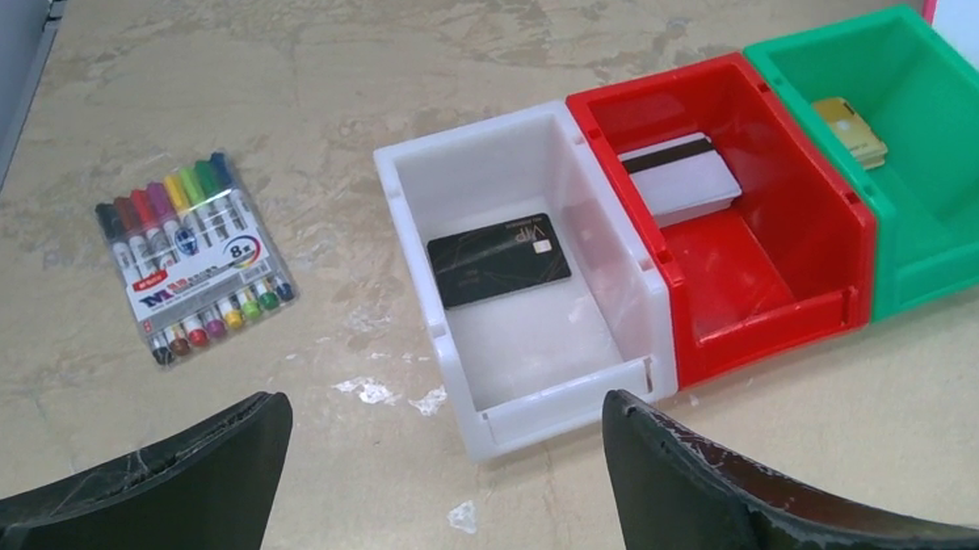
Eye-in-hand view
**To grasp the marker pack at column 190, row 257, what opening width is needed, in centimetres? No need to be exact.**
10 cm

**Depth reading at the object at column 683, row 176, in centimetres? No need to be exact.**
38 cm

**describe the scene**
Two dark gripper fingers reach over a worn beige surface with a pack of coloured markers on the left and a row of white, red and green bins holding cards on the right.

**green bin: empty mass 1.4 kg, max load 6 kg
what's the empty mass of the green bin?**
The green bin's empty mass is 1.4 kg.

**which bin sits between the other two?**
the red one

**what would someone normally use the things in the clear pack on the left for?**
They're markers, used for writing or drawing in different colours.

